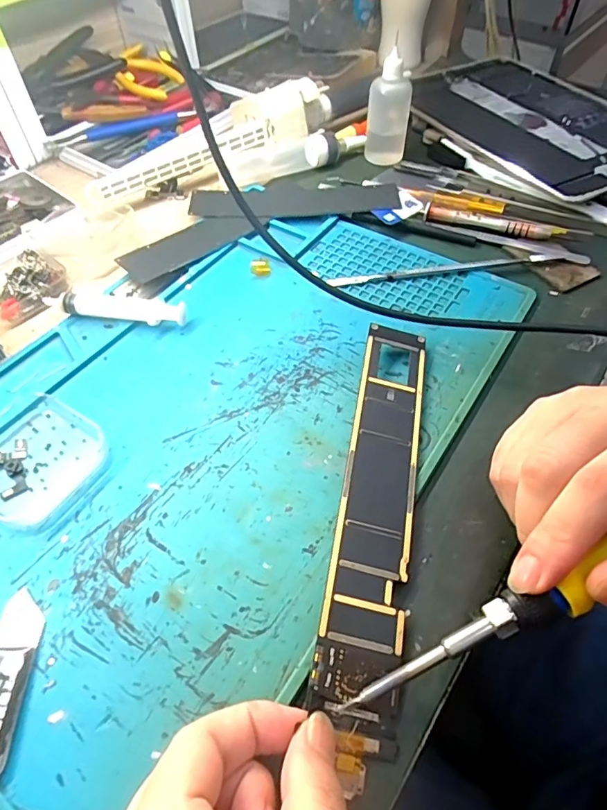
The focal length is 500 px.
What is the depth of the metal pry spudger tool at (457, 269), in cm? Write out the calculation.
Edge pixels: (328, 284), (560, 257)
True span across the view: about 16.4 cm
Apparent span = sqrt((560 - 328)^2 + (284 - 257)^2) = 234 px
Depth = focal length * true span / apparent span = 500 * 16.4 / 234 = 35.0 cm
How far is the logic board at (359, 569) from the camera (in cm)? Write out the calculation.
Edge pixels: (391, 330), (347, 753)
True span across the view: about 20.7 cm
Apparent span = sqrt((391 - 347)^2 + (753 - 330)^2) = 425 px
Depth = focal length * true span / apparent span = 500 * 20.7 / 425 = 24.4 cm
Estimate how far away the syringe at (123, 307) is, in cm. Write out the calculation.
Edge pixels: (42, 301), (186, 315)
True span across the view: about 9.4 cm
Apparent span = sqrt((186 - 42)^2 + (315 - 301)^2) = 145 px
Depth = focal length * true span / apparent span = 500 * 9.4 / 145 = 32.4 cm
